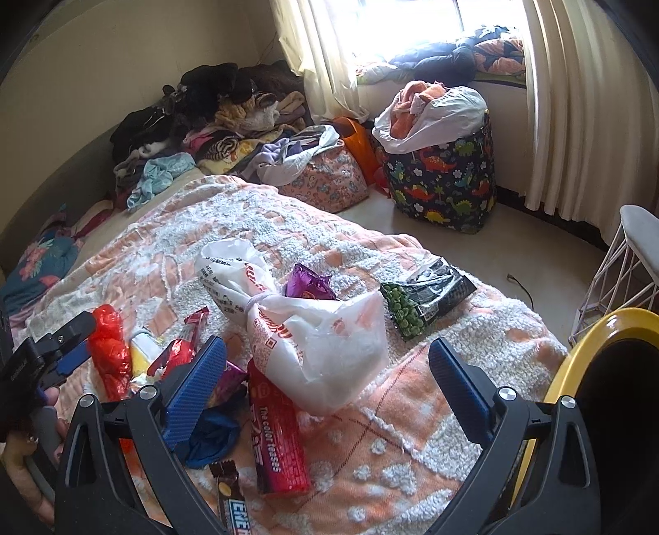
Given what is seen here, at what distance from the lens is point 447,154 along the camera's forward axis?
2.518 ft

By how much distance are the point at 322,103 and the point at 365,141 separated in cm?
40.3

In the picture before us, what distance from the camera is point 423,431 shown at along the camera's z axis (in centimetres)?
12.1

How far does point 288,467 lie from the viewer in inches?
3.73

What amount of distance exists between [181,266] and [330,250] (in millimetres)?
208

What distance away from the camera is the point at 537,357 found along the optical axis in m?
0.135

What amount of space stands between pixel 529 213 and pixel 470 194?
0.448 metres

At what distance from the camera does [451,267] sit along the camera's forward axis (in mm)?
191

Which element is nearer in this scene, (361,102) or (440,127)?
(440,127)

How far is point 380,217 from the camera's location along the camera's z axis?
1.216m

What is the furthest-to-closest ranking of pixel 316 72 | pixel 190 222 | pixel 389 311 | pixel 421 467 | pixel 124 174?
pixel 316 72
pixel 124 174
pixel 190 222
pixel 389 311
pixel 421 467

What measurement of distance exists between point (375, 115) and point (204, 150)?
109.8 cm

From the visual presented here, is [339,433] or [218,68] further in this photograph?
[218,68]

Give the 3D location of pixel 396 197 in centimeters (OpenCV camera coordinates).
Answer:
(32.3, -34.2, 113.0)

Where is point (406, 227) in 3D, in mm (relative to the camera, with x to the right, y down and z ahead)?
(357, -195, 1111)

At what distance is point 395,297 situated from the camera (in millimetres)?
182

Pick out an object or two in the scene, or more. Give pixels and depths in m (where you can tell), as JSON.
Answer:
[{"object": "candy bar", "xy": [233, 498]}, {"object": "red plastic bag", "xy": [109, 350]}, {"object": "purple wrapper", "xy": [309, 284], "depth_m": 0.148}, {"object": "white wire stool", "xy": [626, 255]}, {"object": "green pea packet", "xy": [424, 301], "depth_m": 0.171}, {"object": "dinosaur-print bag", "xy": [445, 177], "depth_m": 0.836}]

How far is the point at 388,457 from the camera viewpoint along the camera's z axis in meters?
0.112
